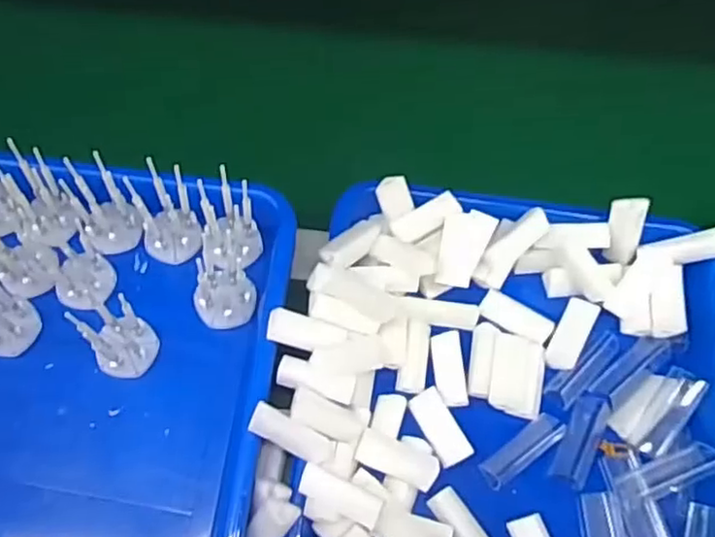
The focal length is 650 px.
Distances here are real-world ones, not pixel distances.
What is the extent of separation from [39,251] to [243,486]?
199mm

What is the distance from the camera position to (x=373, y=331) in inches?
16.10

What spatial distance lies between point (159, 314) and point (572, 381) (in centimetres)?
26.4

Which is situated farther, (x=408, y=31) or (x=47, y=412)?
(x=408, y=31)

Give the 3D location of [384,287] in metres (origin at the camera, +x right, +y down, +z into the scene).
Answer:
(0.014, 0.013, 0.412)

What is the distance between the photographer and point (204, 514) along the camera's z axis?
0.36 meters

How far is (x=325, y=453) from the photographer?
36.8cm

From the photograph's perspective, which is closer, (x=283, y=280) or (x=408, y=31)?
(x=283, y=280)

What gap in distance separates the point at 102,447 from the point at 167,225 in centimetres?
14.4

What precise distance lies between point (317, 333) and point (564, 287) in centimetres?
17.1

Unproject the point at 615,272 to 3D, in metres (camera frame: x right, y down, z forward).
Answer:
(0.160, 0.004, 0.450)

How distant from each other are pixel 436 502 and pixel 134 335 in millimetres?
206

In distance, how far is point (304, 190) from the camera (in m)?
0.68

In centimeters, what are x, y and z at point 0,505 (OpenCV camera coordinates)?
(-21.1, 14.0, 35.1)

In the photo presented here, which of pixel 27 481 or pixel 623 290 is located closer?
pixel 27 481

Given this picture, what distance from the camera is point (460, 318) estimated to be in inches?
17.11

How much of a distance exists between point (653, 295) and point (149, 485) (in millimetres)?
333

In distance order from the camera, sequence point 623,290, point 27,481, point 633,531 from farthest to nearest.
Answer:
1. point 623,290
2. point 633,531
3. point 27,481

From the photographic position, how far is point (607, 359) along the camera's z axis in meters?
0.44

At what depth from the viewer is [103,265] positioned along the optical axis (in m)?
0.41

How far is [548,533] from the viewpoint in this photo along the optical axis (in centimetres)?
38.8

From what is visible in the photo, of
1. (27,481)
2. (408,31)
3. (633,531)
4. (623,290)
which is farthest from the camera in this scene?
(408,31)

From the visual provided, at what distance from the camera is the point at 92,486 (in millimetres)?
360
